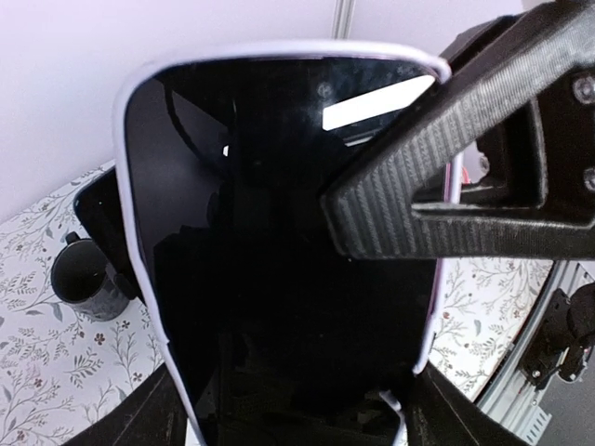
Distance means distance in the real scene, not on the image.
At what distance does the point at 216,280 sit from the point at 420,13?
693 millimetres

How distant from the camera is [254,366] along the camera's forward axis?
78 millimetres

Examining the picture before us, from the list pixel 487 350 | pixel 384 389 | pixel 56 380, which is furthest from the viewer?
pixel 487 350

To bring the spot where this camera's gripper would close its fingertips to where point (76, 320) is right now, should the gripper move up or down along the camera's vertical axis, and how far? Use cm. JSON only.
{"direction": "down", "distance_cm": 9.5}

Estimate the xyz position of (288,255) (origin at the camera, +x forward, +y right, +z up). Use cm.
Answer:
(6.8, -0.1, -0.8)

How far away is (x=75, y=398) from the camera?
12.05 inches

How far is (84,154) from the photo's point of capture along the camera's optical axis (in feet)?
1.66

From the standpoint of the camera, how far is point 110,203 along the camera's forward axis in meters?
0.18

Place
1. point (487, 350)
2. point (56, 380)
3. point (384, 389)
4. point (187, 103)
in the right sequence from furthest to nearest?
point (487, 350)
point (56, 380)
point (384, 389)
point (187, 103)

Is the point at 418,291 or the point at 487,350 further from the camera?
the point at 487,350

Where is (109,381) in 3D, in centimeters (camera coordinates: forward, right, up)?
(32.9, -24.3, -21.3)

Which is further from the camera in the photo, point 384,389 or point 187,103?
point 384,389

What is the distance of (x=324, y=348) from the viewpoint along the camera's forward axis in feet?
0.25

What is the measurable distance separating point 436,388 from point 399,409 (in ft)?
0.07

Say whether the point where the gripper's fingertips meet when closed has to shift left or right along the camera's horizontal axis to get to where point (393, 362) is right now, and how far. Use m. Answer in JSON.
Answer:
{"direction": "right", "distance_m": 0.027}

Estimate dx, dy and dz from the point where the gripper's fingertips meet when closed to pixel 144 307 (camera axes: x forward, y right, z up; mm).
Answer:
(302, -209, -71)

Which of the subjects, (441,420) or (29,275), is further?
(29,275)

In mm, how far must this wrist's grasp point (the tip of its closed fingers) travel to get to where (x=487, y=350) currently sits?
439

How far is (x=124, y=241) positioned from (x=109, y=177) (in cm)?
4.4

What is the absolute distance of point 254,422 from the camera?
0.08 meters

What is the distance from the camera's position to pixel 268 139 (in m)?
0.06

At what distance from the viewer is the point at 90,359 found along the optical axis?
13.44 inches

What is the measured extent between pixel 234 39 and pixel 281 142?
0.62 meters

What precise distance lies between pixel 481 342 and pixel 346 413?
42.8cm

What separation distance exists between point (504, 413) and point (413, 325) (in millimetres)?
456

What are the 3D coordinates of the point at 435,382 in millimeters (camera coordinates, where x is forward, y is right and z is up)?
(73, 38, -45)

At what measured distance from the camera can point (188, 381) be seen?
0.250ft
